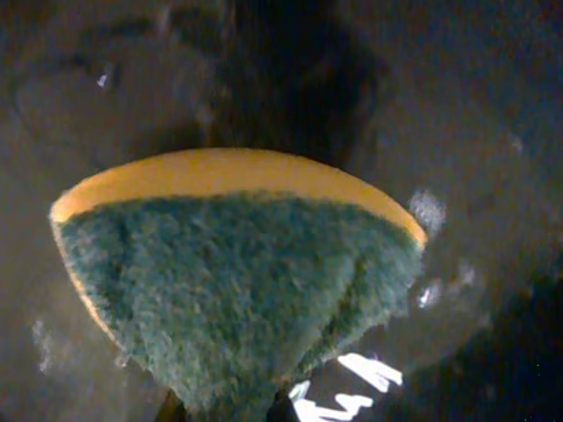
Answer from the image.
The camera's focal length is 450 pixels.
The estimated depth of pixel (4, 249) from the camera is one hundred seven millimetres.
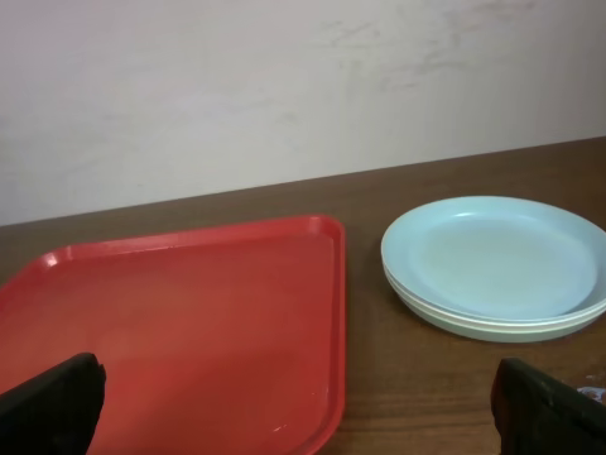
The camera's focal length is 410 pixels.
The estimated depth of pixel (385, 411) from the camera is two hundred seventy-eight millimetres.
